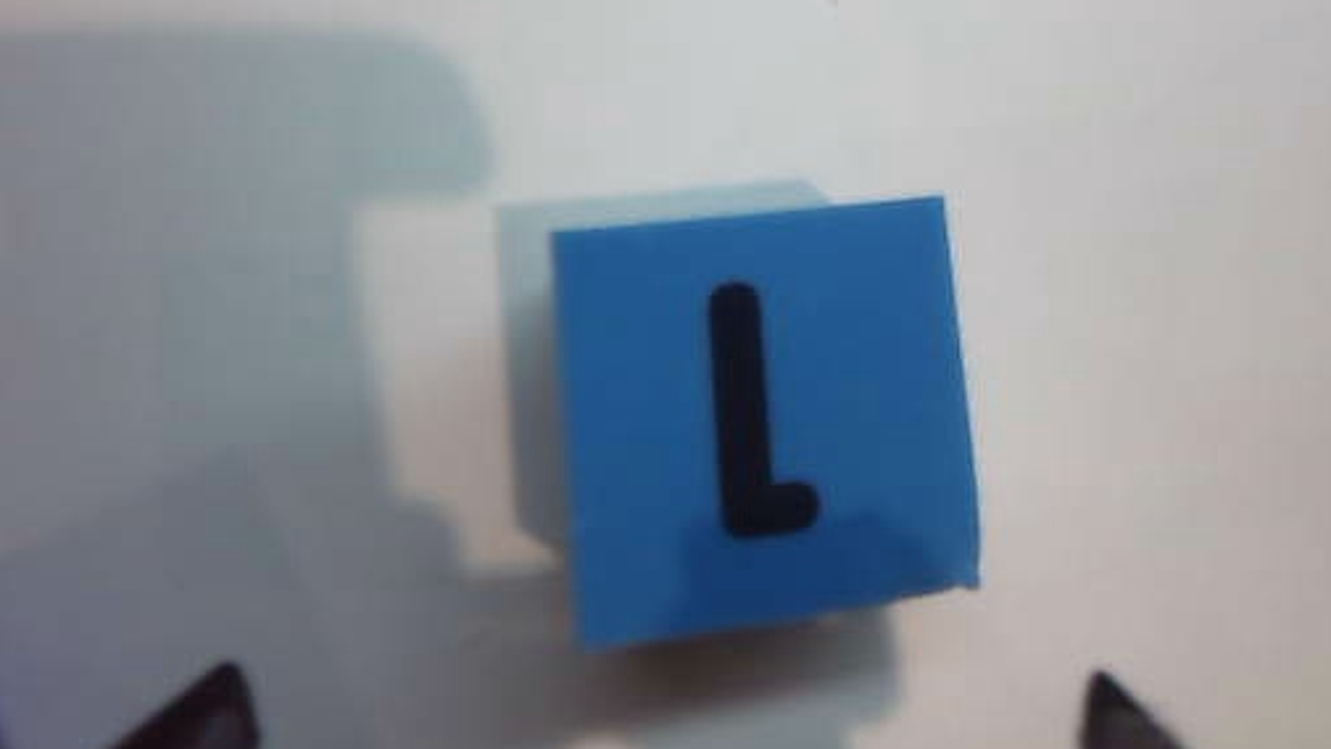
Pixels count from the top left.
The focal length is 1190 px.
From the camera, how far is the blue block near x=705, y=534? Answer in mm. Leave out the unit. 145
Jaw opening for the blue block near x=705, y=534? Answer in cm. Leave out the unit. 4.9
